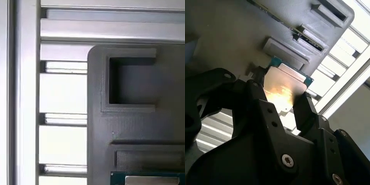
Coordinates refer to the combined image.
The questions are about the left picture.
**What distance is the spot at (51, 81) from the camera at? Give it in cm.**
22 cm.

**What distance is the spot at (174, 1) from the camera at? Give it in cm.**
21 cm.

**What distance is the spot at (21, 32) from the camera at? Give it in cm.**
23 cm.

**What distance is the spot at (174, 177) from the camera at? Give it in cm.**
15 cm.

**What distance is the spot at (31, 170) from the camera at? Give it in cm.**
23 cm.

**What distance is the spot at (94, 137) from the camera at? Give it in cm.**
21 cm.

